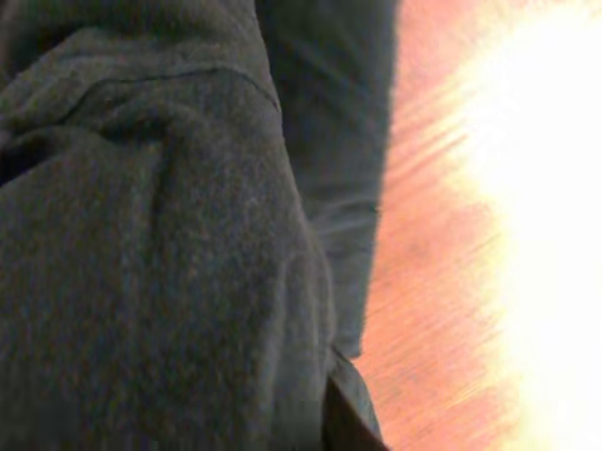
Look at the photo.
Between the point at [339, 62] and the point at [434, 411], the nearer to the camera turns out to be the point at [339, 62].
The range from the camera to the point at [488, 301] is 28.0 centimetres.
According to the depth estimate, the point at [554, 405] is 31.4 centimetres from the camera.
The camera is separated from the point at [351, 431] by 5.9 centimetres.
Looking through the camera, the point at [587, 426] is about 32.4 centimetres away.
